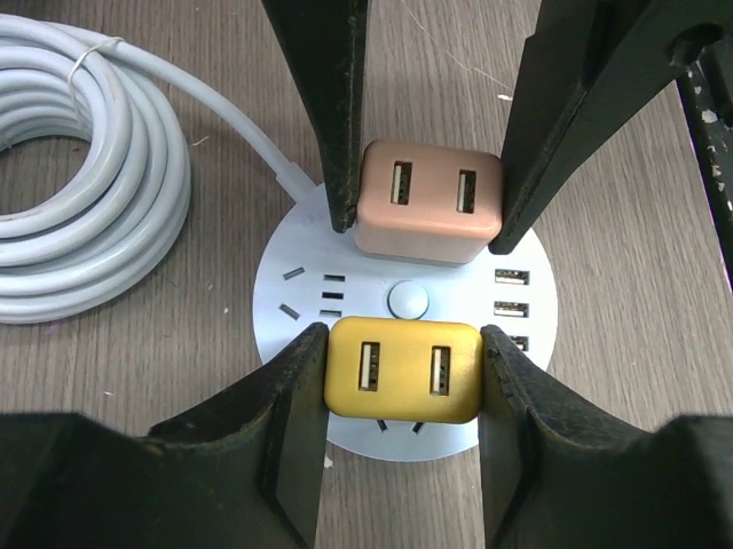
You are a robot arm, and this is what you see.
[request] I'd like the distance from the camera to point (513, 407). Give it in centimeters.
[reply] about 8.4 centimeters
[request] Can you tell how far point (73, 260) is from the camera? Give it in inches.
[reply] about 7.1 inches
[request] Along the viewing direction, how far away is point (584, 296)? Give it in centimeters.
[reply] about 21.1 centimeters
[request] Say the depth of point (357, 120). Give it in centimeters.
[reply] about 10.9 centimeters
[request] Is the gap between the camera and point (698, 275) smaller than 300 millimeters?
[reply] yes
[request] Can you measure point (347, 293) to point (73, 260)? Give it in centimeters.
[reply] about 9.6 centimeters
